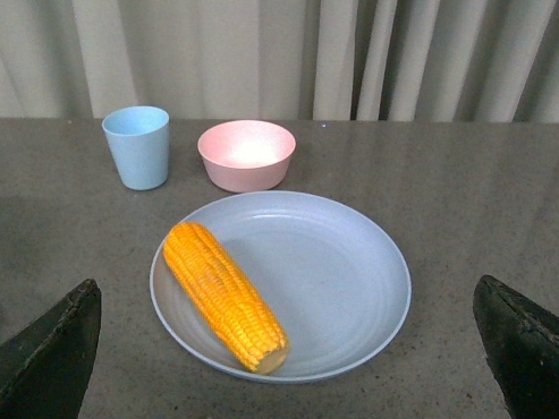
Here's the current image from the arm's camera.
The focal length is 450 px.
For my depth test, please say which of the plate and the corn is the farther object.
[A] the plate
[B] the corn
A
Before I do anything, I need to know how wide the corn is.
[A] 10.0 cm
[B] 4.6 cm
B
